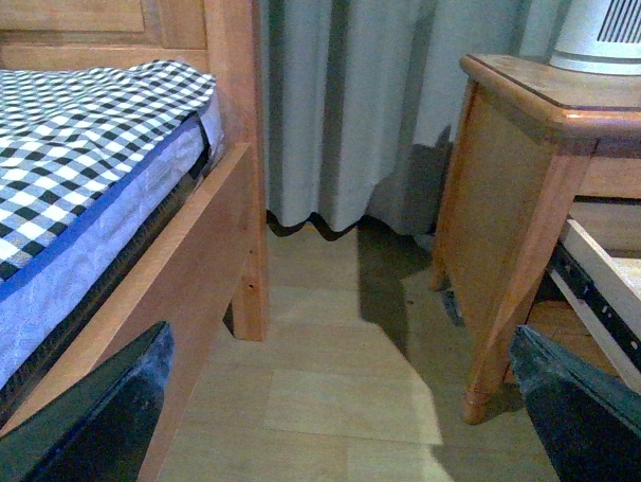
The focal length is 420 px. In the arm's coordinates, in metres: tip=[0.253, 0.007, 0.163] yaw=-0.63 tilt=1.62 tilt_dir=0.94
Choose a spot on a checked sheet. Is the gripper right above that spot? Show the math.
Checked sheet: pixel (60, 149)
Where the gripper would land: below the picture
Error right in the picture ≈ -0.172 m
Error up in the picture ≈ 0.204 m
Picture right, in the arm's axes = (cos(yaw), sin(yaw)) = (cos(-0.63), sin(-0.63)) = (0.808, -0.589)
Picture up, in the arm's axes = (-sin(yaw), cos(yaw)) = (0.589, 0.808)
Move = error right · picture right + error up · picture up = -0.172 · (0.808, -0.589) + 0.204 · (0.589, 0.808) = (-0.019, 0.266) m
Goal = tip + move = (0.253, 0.007) + (-0.019, 0.266) = (0.234, 0.273) m
Length of the move = √((-0.019)² + 0.266²) = 0.267 m
Lined up (within 0.02 m)? 0.267 ≥ 0.02, so no
